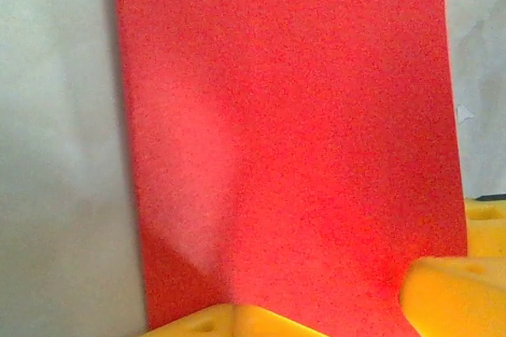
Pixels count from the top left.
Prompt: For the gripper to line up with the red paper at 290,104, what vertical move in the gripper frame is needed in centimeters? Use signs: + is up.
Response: 4.6

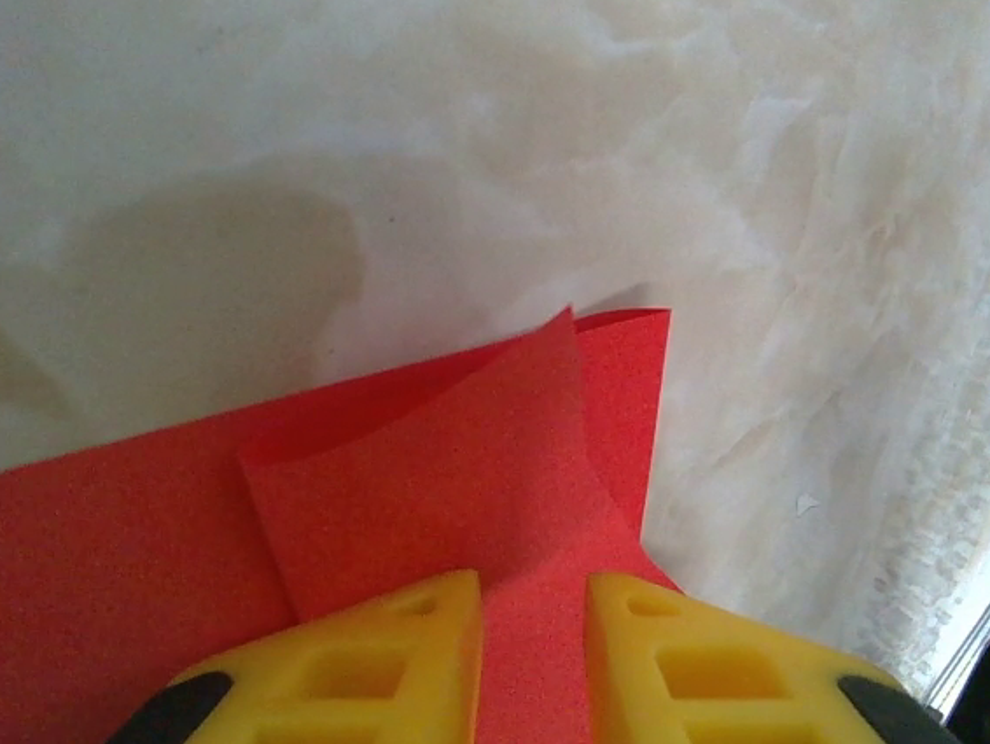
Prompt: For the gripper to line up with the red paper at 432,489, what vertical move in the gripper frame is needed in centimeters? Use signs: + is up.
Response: 2.2

